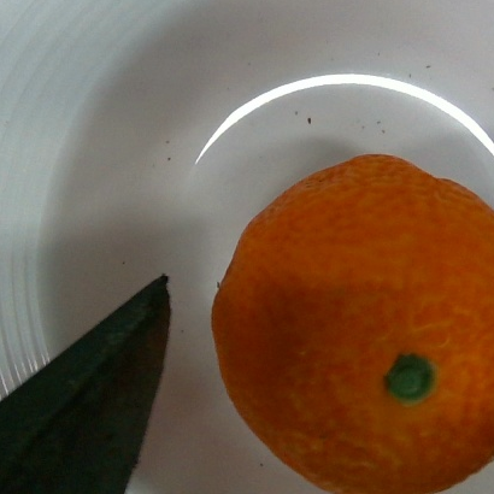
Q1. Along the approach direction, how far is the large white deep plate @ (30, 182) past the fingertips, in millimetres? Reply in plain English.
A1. In the gripper's forward direction, the gap from the tips to the large white deep plate @ (30, 182) measures 24 mm.

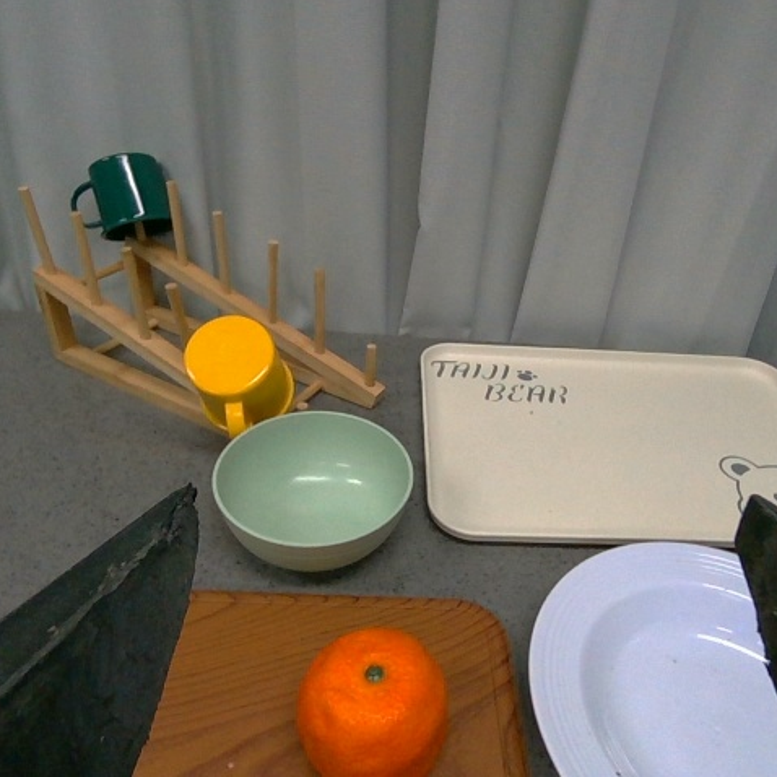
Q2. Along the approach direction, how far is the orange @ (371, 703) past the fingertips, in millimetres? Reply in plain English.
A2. In the gripper's forward direction, the gap from the tips to the orange @ (371, 703) measures 105 mm.

